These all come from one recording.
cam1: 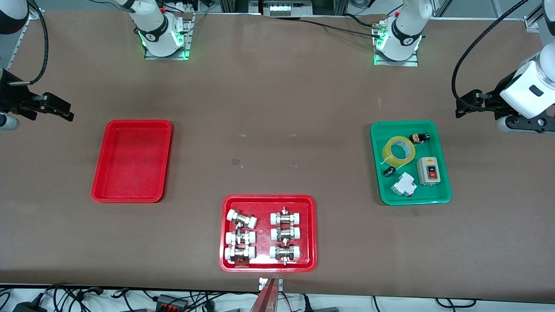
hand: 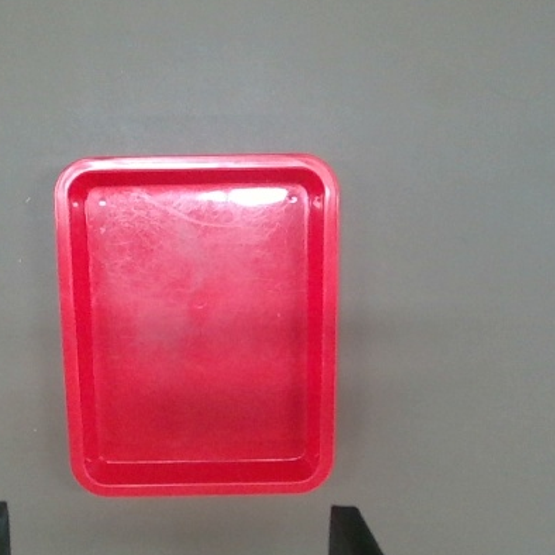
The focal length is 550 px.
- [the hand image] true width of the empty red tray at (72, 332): 26.4 centimetres
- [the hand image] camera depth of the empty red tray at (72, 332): 52.3 centimetres
